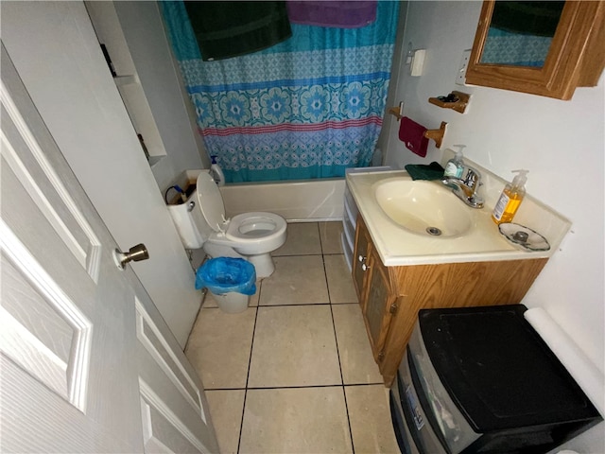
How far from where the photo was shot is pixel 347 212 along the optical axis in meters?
1.67

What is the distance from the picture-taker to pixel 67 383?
39 cm

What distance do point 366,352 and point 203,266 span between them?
3.63 feet

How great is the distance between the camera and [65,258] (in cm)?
46

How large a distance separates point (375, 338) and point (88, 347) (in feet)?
3.66

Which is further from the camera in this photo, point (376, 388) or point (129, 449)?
point (376, 388)

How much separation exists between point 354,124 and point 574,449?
2063mm

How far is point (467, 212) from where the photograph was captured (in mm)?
1070

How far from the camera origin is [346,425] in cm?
119

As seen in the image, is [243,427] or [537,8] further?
[243,427]

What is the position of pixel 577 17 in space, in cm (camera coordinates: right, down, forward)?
(66, -51, 62)

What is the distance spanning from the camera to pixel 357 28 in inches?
68.8

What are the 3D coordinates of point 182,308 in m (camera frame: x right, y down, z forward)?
(-0.71, 0.49, 1.52)

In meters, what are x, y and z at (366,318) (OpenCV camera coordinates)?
(0.35, 0.49, 1.38)

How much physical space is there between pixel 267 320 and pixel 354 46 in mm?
1978

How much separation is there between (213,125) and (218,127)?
0.05 metres

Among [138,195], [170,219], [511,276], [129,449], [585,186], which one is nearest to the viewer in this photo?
[129,449]

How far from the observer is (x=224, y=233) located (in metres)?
1.75

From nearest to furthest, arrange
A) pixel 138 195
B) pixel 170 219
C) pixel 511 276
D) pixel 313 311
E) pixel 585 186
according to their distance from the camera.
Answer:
pixel 585 186 < pixel 511 276 < pixel 138 195 < pixel 170 219 < pixel 313 311

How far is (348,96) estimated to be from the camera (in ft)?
6.49

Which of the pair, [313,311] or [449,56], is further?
[313,311]

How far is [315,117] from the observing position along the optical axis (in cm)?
208

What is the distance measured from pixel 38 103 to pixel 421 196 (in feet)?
4.85
